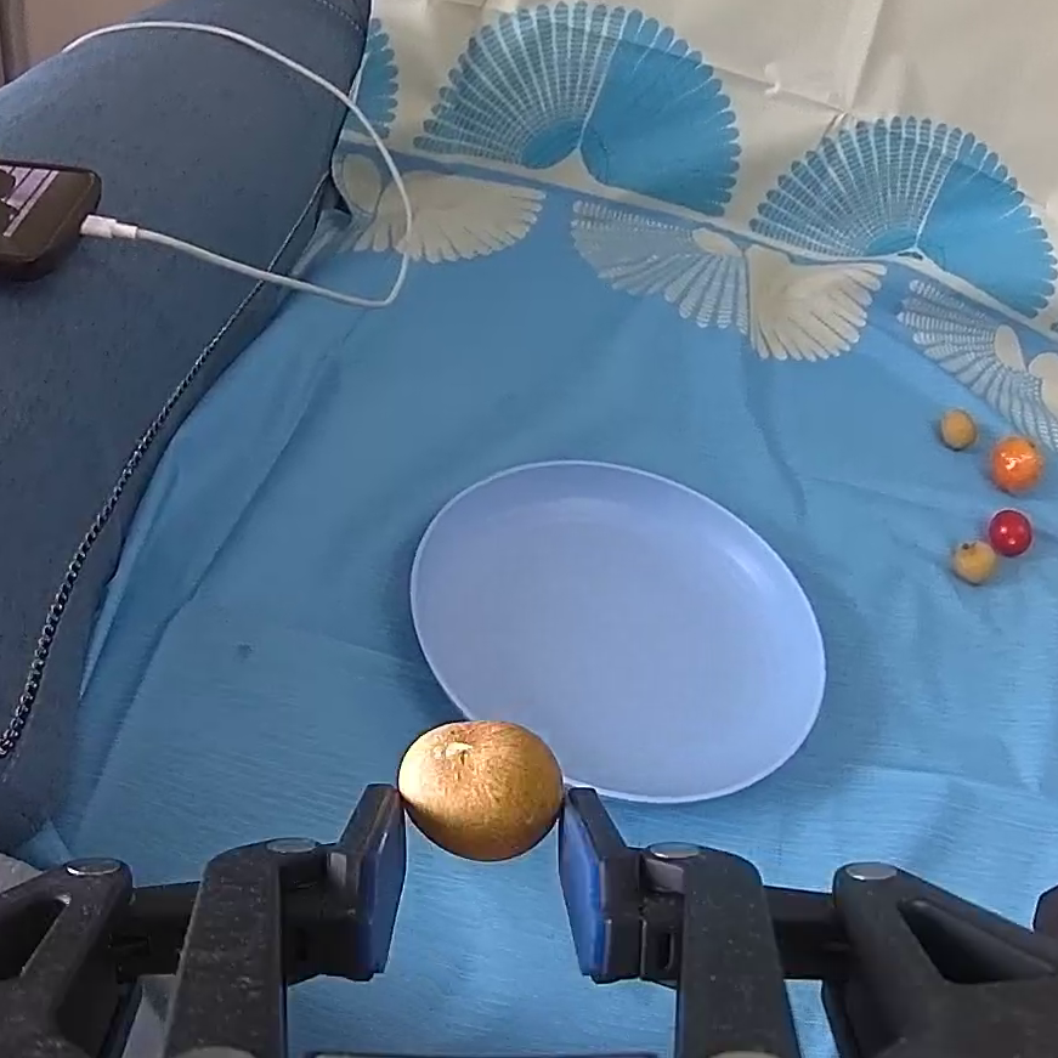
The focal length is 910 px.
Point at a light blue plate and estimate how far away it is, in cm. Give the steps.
Position in the image: (603, 607)
Opposite edges: (440, 512), (800, 743)
Apparent span = √((800 − 440)² + (743 − 512)²) = 428 px
Actual span ≈ 19.5 cm
Depth = focal length × actual span ÷ apparent span = 910 × 19.5 ÷ 428 = 41.5 cm
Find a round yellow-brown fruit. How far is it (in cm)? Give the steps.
Position in the image: (481, 788)
Opposite edges: (481, 722), (481, 860)
Apparent span = 860 − 722 = 138 px
Actual span ≈ 2.3 cm
Depth = focal length × actual span ÷ apparent span = 910 × 2.3 ÷ 138 = 15.2 cm
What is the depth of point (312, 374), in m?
0.505
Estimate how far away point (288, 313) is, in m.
0.526
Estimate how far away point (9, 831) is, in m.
0.289
